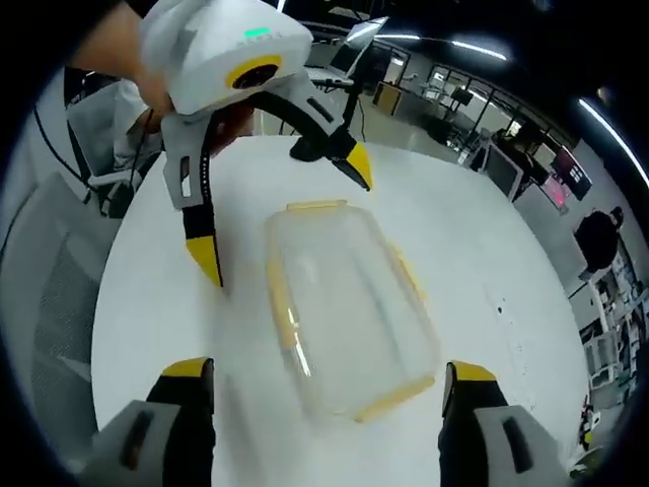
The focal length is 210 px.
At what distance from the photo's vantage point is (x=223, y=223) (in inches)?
10.18

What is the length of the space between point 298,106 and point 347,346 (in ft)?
0.71

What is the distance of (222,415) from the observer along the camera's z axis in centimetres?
13.6

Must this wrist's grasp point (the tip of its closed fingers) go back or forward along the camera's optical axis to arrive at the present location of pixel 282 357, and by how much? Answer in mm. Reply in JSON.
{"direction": "forward", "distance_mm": 55}

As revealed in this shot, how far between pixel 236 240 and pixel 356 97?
68.3cm

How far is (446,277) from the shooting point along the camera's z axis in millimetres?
283

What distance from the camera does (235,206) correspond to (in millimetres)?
281

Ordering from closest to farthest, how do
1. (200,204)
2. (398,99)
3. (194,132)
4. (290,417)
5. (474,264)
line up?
(194,132) < (200,204) < (290,417) < (474,264) < (398,99)

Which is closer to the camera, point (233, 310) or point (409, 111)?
point (233, 310)

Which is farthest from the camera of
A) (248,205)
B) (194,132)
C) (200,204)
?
(248,205)

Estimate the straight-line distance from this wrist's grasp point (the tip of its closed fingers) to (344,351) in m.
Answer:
0.08

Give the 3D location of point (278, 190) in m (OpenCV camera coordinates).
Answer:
(-0.075, -0.110, 0.317)

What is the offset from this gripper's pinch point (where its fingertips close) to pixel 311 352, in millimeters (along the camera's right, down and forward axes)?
(-25, 32, 63)

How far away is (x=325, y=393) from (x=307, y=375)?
0.079 ft

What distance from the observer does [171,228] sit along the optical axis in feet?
0.78

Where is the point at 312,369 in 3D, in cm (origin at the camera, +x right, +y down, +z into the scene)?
(-1.2, 10.2, 18.0)

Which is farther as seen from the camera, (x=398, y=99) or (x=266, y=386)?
(x=398, y=99)

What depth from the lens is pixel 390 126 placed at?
119.49 inches

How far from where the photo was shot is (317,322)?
8.26 inches

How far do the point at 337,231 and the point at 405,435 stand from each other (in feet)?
0.86

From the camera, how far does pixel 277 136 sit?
1.437ft

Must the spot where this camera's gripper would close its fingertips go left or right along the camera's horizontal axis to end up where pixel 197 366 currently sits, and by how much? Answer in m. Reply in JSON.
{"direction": "left", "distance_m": 0.077}

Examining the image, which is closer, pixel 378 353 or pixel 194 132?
pixel 194 132

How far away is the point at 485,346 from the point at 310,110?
1.142 feet

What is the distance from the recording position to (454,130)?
308.6 centimetres

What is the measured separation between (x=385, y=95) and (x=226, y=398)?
4.77 metres

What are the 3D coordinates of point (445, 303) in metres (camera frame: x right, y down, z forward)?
(0.163, 0.059, 0.255)
